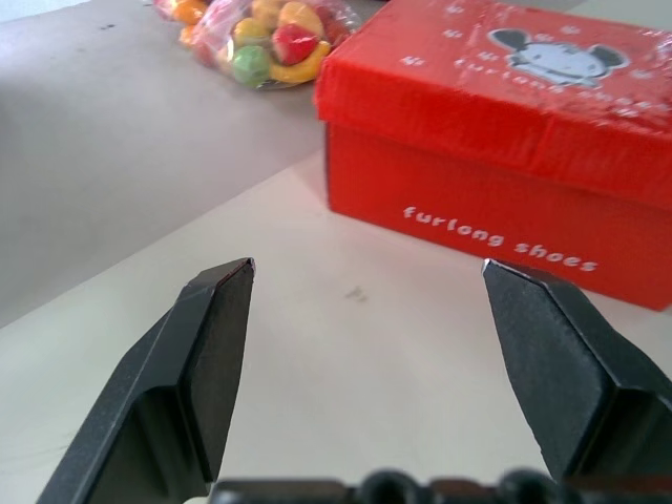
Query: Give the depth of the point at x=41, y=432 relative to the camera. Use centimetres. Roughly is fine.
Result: Around 15 cm
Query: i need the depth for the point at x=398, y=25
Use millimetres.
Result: Around 214 mm
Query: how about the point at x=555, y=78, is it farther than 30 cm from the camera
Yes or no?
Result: No
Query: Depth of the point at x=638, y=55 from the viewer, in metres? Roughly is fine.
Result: Around 0.20 m
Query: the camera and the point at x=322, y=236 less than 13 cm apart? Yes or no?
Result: No
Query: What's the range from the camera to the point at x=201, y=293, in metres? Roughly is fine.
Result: Around 0.08 m
